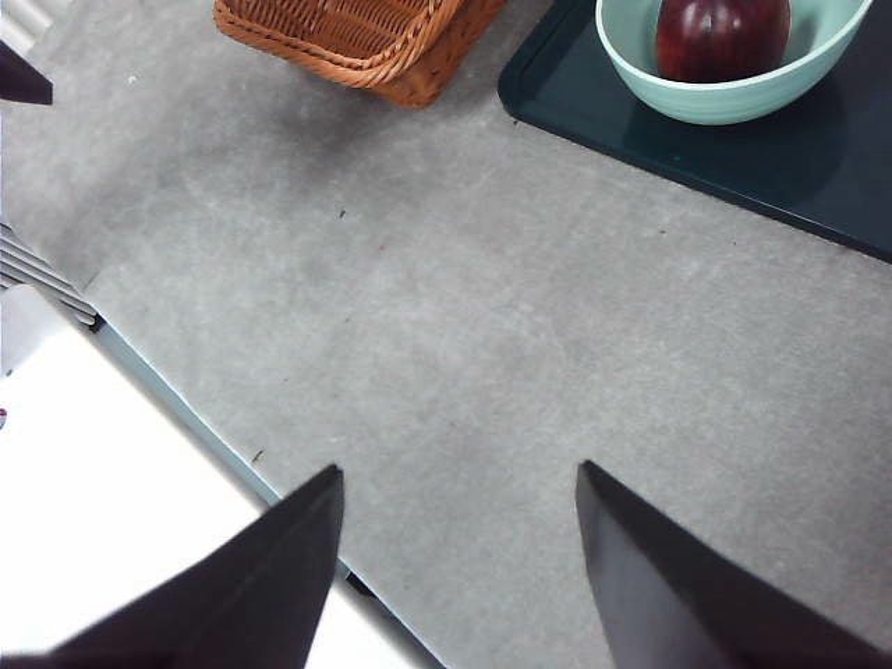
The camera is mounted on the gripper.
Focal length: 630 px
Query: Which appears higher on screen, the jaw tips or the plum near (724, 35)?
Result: the plum near (724, 35)
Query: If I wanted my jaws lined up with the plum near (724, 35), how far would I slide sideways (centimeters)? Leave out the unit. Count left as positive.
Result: -12.1
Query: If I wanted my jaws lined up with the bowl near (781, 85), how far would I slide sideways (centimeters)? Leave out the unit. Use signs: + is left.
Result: -13.9
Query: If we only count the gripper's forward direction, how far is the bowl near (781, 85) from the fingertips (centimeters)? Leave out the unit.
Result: 18.8
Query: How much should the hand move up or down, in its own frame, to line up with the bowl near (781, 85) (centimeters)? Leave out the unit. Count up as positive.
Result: 7.3
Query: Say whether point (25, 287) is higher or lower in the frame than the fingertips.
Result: higher
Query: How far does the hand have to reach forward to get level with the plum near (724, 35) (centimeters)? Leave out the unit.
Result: 21.4
